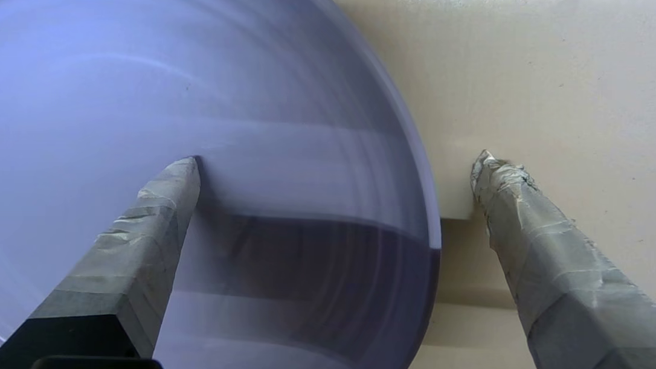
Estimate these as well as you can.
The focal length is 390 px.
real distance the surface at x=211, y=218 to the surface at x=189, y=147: 0.03 meters
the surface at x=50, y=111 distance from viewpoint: 0.14 meters
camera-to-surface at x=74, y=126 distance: 0.15 meters
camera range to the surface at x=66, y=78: 0.14 meters
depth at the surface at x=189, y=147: 0.17 meters
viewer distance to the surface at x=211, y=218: 0.17 meters
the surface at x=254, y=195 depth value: 0.15 meters
